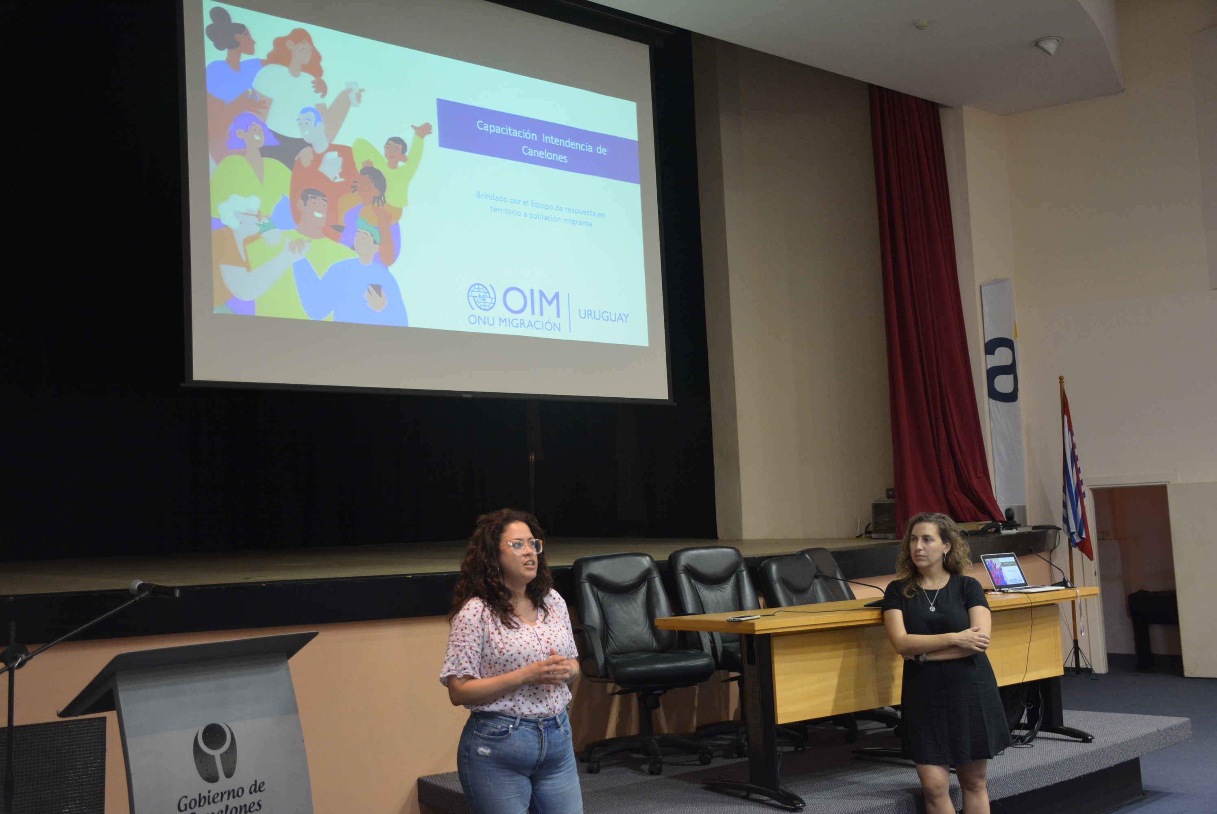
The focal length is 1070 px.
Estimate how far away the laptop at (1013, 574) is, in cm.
463.3
